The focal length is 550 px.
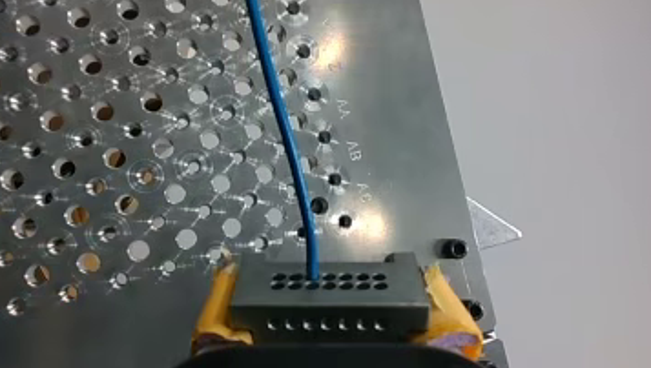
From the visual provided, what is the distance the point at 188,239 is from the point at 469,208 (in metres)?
0.141

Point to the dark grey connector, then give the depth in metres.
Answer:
(330,305), 0.112 metres

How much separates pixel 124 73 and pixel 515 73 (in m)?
0.198

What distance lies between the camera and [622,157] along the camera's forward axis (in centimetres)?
31.5

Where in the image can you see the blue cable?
[279,110]

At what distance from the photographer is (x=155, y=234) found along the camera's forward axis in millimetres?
230

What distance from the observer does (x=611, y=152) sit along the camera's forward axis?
0.313 m

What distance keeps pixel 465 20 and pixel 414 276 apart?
0.211 metres

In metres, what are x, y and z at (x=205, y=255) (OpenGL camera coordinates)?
(-0.052, -0.031, -0.234)

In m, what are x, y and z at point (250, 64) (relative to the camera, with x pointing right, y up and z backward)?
(-0.033, 0.053, -0.245)

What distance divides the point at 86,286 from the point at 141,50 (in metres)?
0.102

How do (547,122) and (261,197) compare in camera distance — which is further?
(547,122)

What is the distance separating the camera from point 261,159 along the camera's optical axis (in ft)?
0.798

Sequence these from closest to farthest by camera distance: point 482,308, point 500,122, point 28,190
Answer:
1. point 28,190
2. point 482,308
3. point 500,122

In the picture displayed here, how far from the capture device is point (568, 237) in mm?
303

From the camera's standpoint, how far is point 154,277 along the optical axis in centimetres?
22.9

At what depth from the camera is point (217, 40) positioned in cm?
24.3

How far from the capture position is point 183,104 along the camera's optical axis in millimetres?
237

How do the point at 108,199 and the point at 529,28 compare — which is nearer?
the point at 108,199
